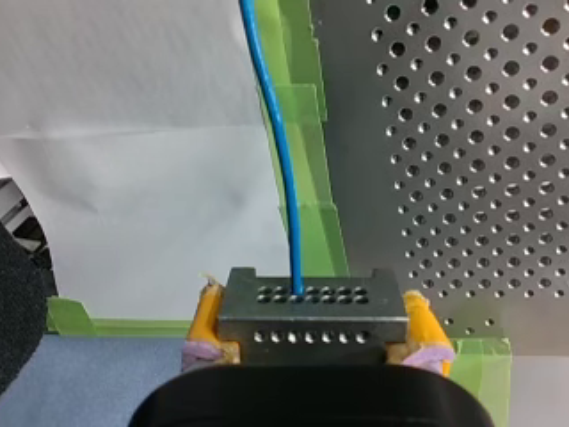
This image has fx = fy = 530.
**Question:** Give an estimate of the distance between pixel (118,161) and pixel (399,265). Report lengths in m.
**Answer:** 0.233

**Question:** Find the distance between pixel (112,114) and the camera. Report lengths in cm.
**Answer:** 40.4

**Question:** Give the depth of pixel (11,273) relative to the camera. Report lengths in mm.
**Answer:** 503

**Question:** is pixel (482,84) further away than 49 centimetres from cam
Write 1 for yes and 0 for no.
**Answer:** 0

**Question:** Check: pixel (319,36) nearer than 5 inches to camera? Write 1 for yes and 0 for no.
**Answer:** 0

